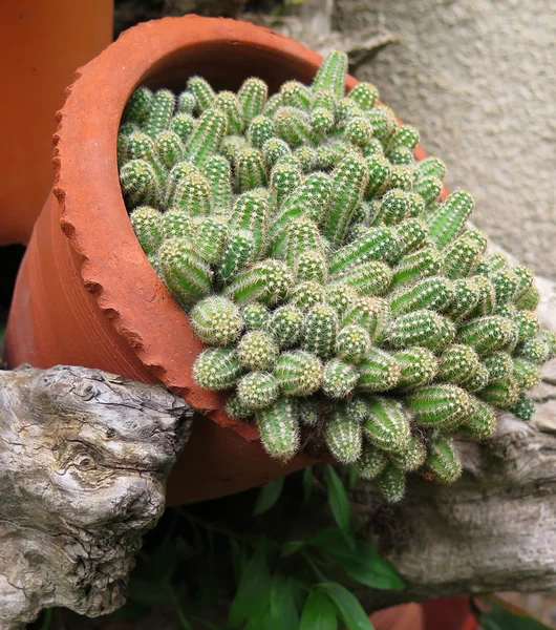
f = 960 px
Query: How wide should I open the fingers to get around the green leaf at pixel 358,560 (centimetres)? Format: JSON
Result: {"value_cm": 2}
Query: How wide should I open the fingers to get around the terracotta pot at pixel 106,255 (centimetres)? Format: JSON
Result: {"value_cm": 23}
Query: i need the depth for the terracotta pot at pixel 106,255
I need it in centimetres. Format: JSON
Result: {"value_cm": 44}
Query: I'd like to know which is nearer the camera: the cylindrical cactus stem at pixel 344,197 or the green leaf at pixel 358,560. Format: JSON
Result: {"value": "cylindrical cactus stem"}
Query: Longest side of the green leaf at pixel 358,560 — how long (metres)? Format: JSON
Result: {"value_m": 0.06}
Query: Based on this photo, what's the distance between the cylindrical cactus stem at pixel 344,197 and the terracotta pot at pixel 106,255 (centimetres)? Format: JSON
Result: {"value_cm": 12}
